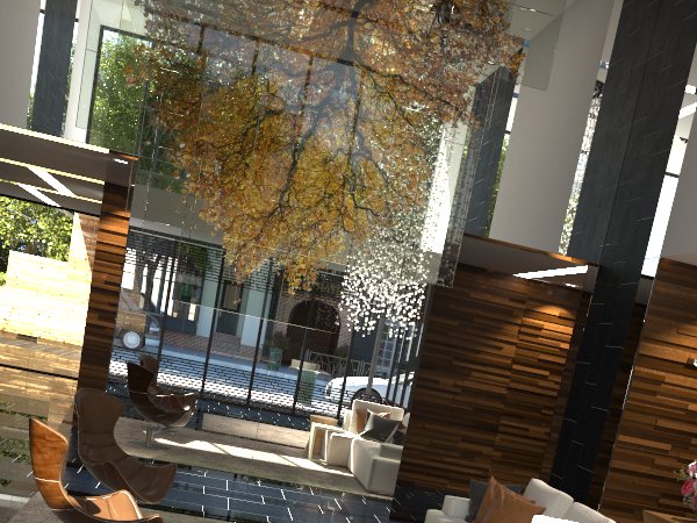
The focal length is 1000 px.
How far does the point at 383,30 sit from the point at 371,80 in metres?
0.38

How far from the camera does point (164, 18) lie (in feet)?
28.1

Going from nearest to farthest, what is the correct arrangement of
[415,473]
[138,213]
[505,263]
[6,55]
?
[138,213], [6,55], [505,263], [415,473]

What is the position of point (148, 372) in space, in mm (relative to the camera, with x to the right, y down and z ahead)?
(-1827, 994, 9310)

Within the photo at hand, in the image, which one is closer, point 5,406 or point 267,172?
point 267,172

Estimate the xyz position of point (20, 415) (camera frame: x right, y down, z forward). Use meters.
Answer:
(-3.88, 1.79, 12.01)

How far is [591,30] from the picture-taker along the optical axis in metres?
9.96

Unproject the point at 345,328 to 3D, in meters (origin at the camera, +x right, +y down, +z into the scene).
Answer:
(-0.03, 0.61, 9.55)

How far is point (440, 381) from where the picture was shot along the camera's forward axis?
12.6m

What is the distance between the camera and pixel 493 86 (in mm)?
8871

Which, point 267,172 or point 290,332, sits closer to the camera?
point 267,172

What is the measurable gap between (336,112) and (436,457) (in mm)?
5374

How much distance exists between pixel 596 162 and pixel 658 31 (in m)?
1.22

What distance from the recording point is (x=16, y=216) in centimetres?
1812

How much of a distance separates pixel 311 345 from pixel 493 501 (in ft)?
8.90

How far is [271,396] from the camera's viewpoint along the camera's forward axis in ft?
30.9

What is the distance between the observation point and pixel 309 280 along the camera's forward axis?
8609 millimetres

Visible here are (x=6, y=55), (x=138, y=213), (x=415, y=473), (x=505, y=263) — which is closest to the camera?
(x=138, y=213)

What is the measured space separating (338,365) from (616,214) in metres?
2.96

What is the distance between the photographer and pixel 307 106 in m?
8.67

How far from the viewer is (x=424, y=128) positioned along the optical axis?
28.8 ft

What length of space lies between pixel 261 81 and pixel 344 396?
2.80 meters

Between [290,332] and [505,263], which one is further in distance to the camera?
[505,263]
